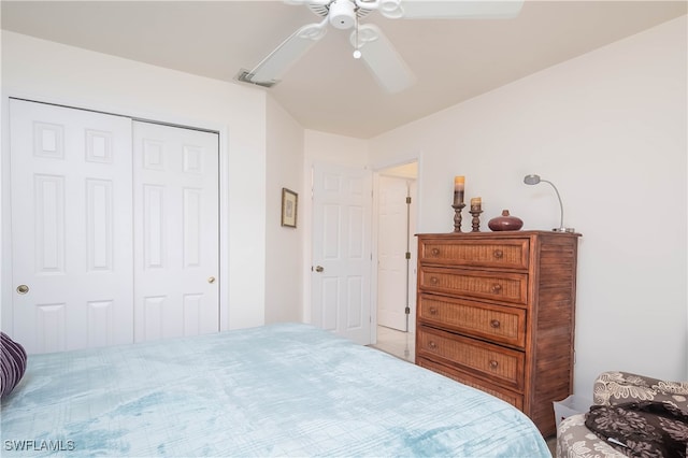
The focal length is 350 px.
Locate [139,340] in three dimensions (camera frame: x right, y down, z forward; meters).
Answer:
(-1.50, 0.81, 2.55)

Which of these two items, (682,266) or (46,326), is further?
(46,326)

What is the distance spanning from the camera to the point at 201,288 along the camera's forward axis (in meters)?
2.78

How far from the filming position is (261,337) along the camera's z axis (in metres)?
1.81

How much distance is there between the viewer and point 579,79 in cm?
233

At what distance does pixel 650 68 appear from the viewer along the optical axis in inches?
79.7

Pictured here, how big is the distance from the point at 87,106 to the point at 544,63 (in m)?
3.14

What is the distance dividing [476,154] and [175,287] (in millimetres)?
2696

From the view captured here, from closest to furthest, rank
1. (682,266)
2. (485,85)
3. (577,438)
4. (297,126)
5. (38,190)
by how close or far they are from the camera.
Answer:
(577,438) → (682,266) → (38,190) → (485,85) → (297,126)

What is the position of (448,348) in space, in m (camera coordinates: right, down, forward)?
(0.77, 0.88, 2.55)

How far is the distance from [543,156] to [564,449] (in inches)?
73.8

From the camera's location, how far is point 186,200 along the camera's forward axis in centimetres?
273

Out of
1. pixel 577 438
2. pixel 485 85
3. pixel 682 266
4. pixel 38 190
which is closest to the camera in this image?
pixel 577 438

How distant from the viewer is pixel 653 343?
1.99 m

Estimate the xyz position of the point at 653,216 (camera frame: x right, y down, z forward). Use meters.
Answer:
(1.77, -0.07, 2.01)

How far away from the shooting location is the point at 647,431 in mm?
1354

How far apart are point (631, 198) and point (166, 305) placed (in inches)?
127

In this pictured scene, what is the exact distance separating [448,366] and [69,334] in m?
2.63

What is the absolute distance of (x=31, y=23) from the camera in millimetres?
2062

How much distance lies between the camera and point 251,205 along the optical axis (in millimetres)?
2938

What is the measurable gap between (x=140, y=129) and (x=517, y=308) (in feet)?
9.38

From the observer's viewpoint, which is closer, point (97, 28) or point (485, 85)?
point (97, 28)

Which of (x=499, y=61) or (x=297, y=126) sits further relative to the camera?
(x=297, y=126)
